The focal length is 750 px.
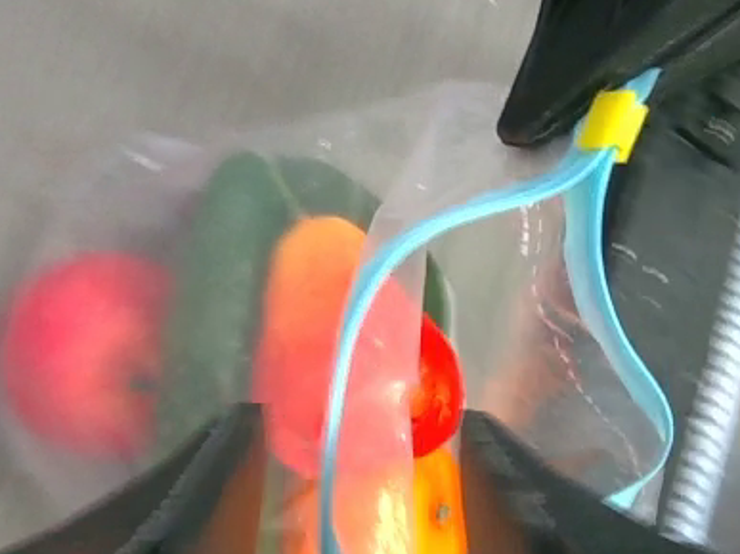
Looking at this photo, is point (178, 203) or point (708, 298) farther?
point (708, 298)

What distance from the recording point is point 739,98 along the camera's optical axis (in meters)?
0.50

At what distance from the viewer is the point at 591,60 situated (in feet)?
0.57

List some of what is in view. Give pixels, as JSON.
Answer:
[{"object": "zip-top bag", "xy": [528, 308]}]

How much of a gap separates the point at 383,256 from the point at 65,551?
0.09m

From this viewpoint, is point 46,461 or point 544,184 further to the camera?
point 46,461

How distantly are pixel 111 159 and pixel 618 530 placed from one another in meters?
0.29

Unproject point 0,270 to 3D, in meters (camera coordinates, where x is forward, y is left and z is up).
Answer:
(0.302, 0.148, 0.002)

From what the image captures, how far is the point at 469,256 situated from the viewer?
0.40 metres

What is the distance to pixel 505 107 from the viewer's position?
0.629ft

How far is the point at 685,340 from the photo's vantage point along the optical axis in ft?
1.55

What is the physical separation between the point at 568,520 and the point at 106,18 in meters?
0.31

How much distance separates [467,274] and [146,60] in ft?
0.62

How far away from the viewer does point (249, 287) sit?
0.761 ft

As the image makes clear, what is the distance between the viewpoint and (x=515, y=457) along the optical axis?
0.11 meters

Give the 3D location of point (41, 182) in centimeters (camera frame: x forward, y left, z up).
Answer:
(31.3, 13.5, 3.9)

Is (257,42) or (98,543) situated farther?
(257,42)

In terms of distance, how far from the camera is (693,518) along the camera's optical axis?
0.46m
